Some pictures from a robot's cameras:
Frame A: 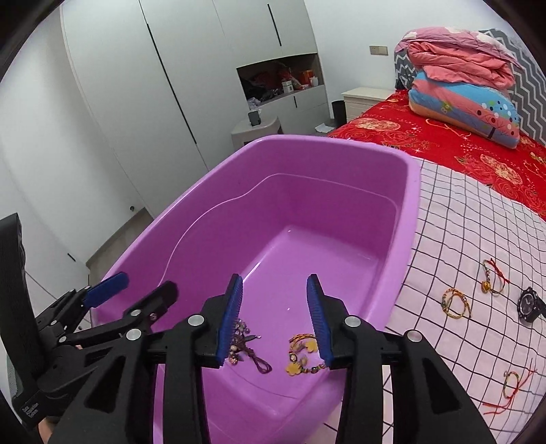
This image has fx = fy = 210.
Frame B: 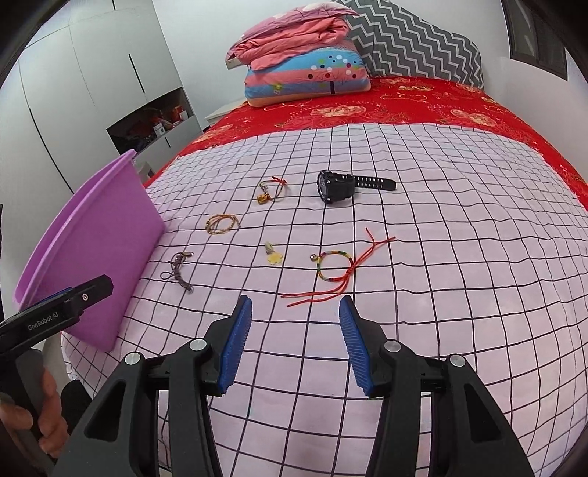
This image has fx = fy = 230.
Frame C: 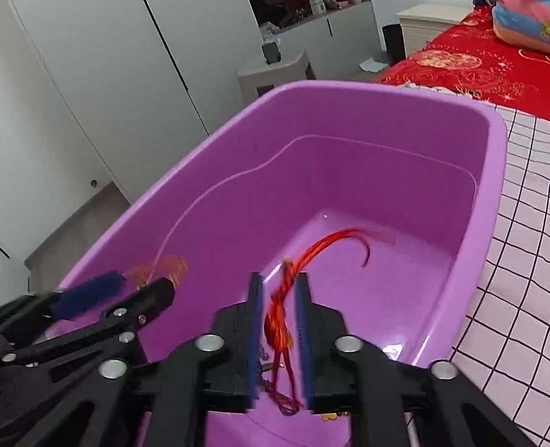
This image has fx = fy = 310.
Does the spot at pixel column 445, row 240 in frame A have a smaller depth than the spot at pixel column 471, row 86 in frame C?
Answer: yes
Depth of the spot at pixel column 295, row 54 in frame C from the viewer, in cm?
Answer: 120.5 centimeters
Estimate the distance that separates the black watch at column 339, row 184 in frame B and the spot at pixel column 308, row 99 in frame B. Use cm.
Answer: 90.0 centimeters
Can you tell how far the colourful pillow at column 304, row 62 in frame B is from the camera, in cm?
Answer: 78.4 centimeters
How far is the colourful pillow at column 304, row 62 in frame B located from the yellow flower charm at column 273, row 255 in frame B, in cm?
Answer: 100.7 centimeters
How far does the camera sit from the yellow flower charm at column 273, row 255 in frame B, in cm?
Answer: 31.5 centimeters
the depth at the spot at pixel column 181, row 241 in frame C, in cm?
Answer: 29.2 centimeters
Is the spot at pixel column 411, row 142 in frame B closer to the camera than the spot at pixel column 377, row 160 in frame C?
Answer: no
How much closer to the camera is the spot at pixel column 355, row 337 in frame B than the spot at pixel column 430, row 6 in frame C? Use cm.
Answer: 130.1 centimeters
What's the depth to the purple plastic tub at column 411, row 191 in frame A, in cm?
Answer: 15.8 centimeters
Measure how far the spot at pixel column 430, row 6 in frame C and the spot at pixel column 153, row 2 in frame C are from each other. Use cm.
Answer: 160.2 centimeters
